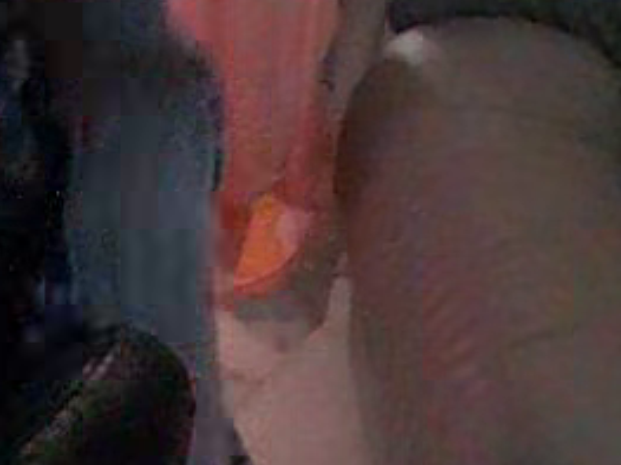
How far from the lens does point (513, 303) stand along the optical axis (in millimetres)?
614

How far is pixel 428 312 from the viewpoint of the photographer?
26.27 inches

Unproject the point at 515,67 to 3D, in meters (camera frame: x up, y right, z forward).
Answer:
(0.142, 0.177, 0.831)

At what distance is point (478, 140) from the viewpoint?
2.472 ft

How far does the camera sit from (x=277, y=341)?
3.666 feet

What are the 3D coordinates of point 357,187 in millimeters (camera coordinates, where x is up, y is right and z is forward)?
(38, 41, 837)

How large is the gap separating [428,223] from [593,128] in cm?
18.8

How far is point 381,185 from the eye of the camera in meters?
0.795

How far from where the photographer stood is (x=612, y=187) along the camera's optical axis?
73.6 cm

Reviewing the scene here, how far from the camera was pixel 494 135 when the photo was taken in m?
0.756

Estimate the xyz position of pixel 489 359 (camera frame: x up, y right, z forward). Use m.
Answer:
(-0.080, 0.113, 0.593)

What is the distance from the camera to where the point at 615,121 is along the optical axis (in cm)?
82.7

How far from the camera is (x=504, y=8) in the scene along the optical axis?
883 mm

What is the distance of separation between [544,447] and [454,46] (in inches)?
17.04
